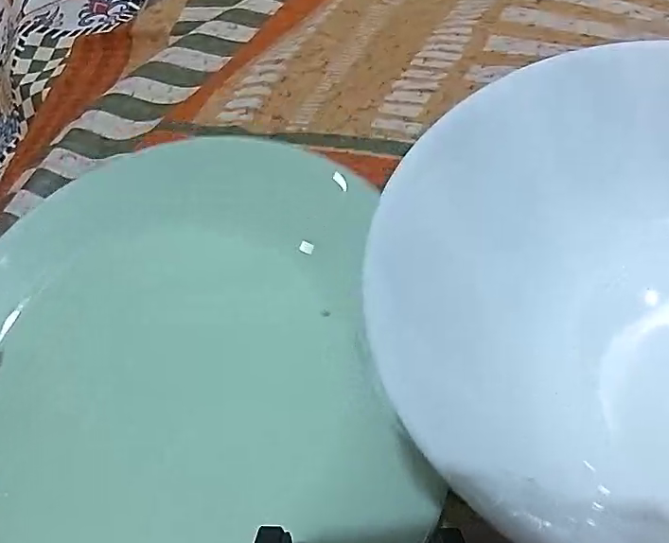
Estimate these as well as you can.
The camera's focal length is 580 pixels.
In this image, the depth of the surface at column 306, row 369 is roughly 146 mm.
The surface at column 391, row 223 has a depth from the camera of 114 mm.
From the lens, the surface at column 630, row 471 is about 110 mm away.
Along the camera's viewing axis, the surface at column 434, row 201 is 122 mm out.
